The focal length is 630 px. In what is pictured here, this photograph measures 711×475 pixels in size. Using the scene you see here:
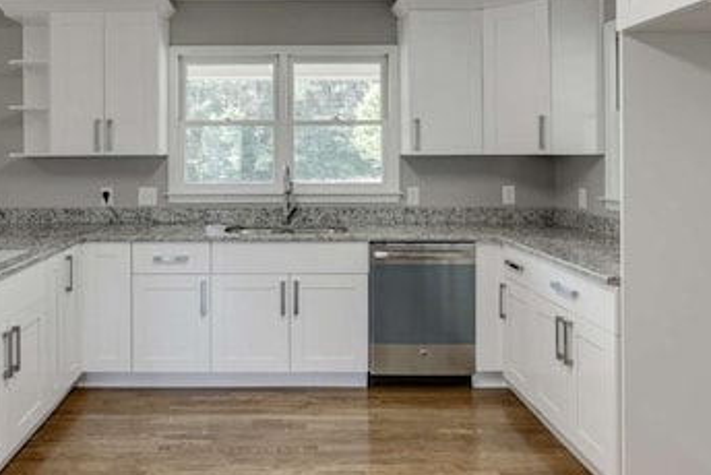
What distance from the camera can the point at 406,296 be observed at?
364cm

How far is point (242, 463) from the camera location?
2.76m

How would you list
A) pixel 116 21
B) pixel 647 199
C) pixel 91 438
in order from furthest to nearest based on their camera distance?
pixel 116 21
pixel 91 438
pixel 647 199

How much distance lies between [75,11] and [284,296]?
2.12 m

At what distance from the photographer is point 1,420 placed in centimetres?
245

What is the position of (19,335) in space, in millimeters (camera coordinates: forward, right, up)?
(2601, -1432, -417)

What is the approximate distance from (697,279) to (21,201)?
12.2 feet

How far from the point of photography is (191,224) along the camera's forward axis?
13.2 ft

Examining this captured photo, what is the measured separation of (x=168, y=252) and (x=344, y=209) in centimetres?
120

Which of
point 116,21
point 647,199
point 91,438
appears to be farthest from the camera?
point 116,21

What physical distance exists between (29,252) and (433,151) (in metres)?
2.35

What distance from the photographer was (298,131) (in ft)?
13.4

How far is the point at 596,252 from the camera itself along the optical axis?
296cm

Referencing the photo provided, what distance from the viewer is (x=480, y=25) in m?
3.80

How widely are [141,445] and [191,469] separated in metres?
0.35

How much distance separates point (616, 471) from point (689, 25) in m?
1.61

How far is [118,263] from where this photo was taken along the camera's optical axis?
3462 mm

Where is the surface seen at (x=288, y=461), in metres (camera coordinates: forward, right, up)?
(2.80, -0.30, -0.94)

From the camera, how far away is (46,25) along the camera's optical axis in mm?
3568

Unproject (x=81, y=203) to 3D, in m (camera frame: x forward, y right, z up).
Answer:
(3.96, -1.81, 0.22)

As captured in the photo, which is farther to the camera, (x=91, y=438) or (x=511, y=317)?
(x=511, y=317)

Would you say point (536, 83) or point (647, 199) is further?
point (536, 83)
